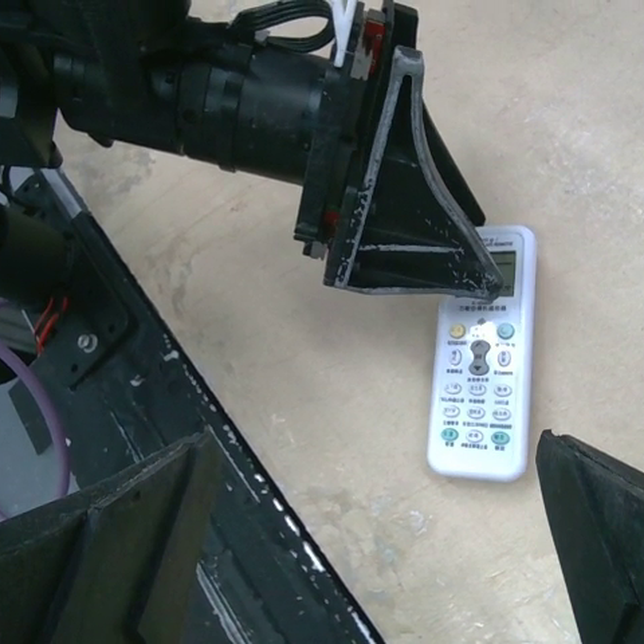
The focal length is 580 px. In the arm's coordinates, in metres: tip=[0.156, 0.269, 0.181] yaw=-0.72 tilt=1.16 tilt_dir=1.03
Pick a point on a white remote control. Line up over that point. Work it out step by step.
White remote control: at (482, 361)
Spot straight below the gripper: (498, 471)
Error right in the image ≈ -0.004 m
Error up in the image ≈ 0.053 m
Image right, in the arm's axes = (cos(yaw), sin(yaw)) = (cos(-0.72), sin(-0.72)) = (0.752, -0.659)
Image up, in the arm's axes = (-sin(yaw), cos(yaw)) = (0.659, 0.752)
Move = error right × image right + error up × image up = -0.004 × (0.752, -0.659) + 0.053 × (0.659, 0.752) = (0.032, 0.042) m
New position = tip + move = (0.156, 0.269) + (0.032, 0.042) = (0.188, 0.311) m
Distance to move = √(0.032² + 0.042²) = 0.053 m
Lined up to begin with (within 0.02 m)? 0.053 ≥ 0.02, so no
